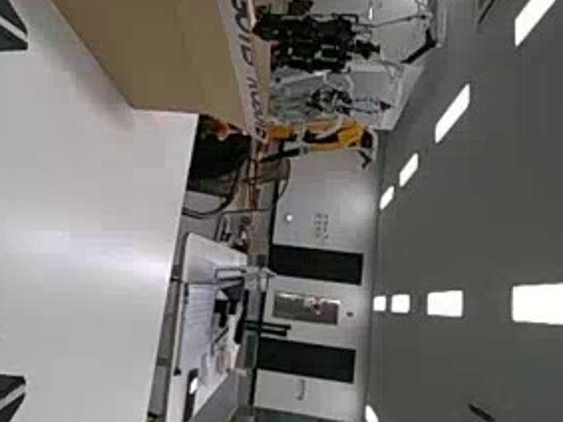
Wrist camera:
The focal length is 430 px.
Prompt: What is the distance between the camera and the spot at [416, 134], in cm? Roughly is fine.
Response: approx. 747 cm

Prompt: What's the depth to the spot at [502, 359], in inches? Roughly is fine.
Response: approx. 148 in

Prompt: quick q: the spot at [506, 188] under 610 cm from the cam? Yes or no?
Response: yes

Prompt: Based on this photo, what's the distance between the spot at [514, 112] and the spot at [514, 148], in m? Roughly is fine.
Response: approx. 0.34 m

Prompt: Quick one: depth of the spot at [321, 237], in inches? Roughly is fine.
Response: approx. 397 in

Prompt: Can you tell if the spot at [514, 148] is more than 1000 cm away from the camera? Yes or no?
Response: no

